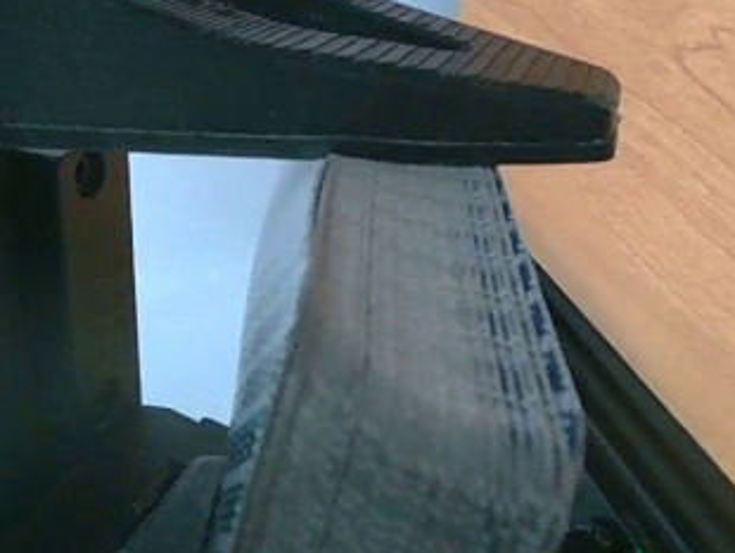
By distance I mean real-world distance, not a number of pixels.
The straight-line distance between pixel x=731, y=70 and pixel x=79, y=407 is 9.5 in.
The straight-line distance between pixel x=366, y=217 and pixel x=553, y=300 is 14.1 in.
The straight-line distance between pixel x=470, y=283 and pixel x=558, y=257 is 14.2 in.
